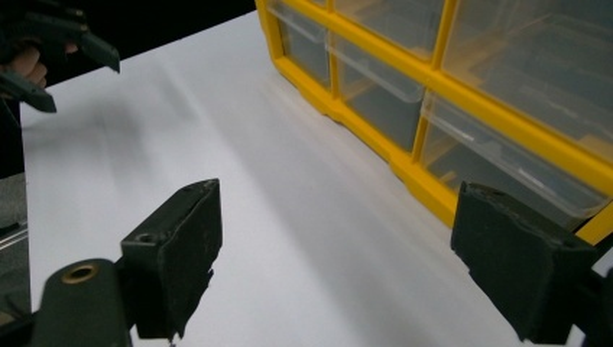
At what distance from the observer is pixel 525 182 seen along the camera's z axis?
181 millimetres

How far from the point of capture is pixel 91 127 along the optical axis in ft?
1.361

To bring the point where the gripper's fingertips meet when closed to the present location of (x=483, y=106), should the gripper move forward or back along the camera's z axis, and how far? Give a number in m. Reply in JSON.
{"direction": "forward", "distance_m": 0.077}

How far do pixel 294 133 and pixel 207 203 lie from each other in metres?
0.284

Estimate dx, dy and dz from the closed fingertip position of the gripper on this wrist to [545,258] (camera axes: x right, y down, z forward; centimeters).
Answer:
(4.1, 1.1, -4.7)

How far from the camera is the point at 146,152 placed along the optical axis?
37.5cm

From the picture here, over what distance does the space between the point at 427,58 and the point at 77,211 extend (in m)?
0.362

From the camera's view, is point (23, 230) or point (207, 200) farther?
point (23, 230)

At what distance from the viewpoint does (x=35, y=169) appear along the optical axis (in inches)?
14.75

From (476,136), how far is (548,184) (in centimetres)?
4.7

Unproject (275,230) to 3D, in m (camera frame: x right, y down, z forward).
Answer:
(-0.028, 0.052, 0.286)

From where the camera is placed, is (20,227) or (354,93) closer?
(354,93)

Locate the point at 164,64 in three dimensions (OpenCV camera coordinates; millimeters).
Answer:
(-227, -174, 499)

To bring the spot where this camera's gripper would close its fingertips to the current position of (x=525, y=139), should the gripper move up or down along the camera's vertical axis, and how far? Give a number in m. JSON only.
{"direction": "up", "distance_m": 0.026}

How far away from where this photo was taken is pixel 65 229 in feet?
1.031

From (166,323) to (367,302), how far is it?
19.7cm

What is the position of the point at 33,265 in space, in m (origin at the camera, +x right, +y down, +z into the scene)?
(-0.254, 0.086, 0.291)

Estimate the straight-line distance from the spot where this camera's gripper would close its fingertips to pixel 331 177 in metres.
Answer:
0.206

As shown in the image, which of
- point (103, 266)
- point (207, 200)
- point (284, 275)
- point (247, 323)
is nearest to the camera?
point (103, 266)

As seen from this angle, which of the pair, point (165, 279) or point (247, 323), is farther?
point (247, 323)

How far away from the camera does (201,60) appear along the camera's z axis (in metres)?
0.496

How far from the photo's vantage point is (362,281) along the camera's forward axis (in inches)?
9.74

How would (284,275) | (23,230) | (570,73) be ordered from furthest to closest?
(23,230) > (284,275) > (570,73)

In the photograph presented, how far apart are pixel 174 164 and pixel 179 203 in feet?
0.989

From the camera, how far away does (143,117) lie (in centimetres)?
41.7

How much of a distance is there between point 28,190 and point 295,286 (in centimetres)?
33.2

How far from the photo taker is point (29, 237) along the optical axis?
1.021 ft
